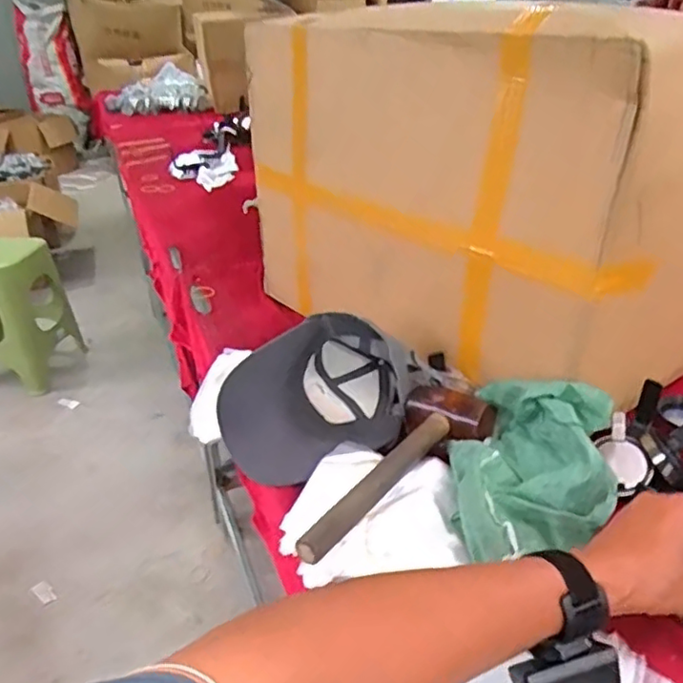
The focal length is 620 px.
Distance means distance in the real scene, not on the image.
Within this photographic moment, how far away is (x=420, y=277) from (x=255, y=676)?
1.908 feet

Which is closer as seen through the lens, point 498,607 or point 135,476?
point 498,607

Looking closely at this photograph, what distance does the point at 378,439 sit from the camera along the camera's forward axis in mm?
741

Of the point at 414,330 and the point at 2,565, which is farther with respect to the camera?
the point at 2,565

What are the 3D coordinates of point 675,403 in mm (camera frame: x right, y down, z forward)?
(436, 80, 806)

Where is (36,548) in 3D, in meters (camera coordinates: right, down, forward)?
(-0.751, 0.509, 1.524)

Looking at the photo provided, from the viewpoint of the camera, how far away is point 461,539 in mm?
599

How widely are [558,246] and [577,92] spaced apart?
0.14 meters

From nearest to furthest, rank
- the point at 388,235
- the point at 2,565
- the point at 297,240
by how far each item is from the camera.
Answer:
the point at 388,235 → the point at 297,240 → the point at 2,565

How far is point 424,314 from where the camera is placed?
835mm

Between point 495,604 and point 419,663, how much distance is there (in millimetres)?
66

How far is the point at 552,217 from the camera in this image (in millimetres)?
620

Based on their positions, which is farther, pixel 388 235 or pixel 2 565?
pixel 2 565

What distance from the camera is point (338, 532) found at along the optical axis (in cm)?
58.5

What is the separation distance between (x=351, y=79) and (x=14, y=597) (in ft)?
4.35

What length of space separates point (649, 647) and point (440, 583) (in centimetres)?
27.4

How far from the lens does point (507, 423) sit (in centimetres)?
70.7

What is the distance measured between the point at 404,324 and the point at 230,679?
630 millimetres

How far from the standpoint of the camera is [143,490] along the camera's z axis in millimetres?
1654

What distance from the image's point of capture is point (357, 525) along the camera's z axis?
60.6 cm

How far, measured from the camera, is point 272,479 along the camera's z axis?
777 mm

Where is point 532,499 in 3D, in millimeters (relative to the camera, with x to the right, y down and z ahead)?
(180, 149, 582)

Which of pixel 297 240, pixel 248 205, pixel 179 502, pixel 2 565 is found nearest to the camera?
pixel 297 240
